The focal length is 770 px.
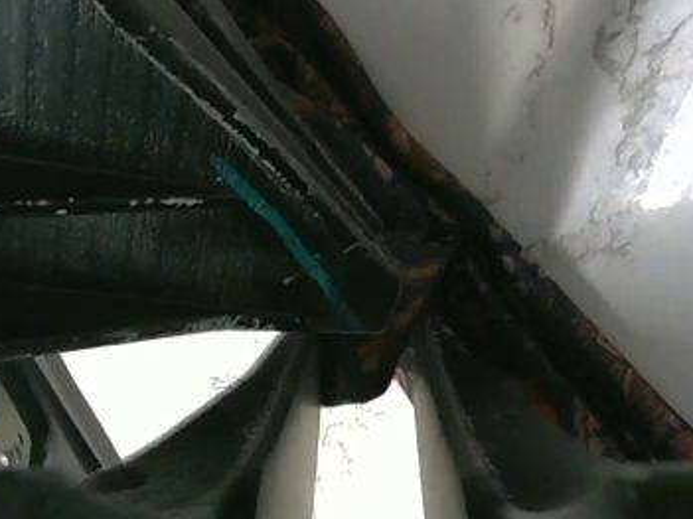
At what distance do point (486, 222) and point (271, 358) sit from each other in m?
0.05

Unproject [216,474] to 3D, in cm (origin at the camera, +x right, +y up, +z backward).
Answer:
(-1.3, -2.1, -7.7)

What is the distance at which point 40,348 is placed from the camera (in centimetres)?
11.1

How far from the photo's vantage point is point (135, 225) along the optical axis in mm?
107

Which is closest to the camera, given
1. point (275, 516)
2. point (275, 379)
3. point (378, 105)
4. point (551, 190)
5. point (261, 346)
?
point (275, 516)

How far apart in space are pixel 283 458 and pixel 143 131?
1.73 inches

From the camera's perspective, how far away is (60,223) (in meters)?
0.10

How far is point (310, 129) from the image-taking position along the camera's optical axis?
0.442ft

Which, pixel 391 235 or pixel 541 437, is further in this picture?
pixel 391 235

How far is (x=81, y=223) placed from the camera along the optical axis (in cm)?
10.5

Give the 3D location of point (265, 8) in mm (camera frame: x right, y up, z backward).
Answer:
(-18, 56, -171)

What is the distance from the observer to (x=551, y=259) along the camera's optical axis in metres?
0.14

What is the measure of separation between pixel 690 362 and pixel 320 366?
6.1 cm

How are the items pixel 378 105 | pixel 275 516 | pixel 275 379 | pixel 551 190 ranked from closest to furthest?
pixel 275 516
pixel 275 379
pixel 551 190
pixel 378 105

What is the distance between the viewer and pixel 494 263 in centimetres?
14.1

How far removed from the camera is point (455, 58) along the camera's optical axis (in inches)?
5.61

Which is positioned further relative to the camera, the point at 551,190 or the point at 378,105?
the point at 378,105

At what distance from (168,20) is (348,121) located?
0.07 meters

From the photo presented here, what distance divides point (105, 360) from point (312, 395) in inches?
8.11

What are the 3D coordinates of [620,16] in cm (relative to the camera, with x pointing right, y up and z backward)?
(4.3, 3.8, -11.6)

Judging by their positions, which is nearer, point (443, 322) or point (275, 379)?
point (275, 379)

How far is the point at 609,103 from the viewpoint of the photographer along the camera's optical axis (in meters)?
0.12
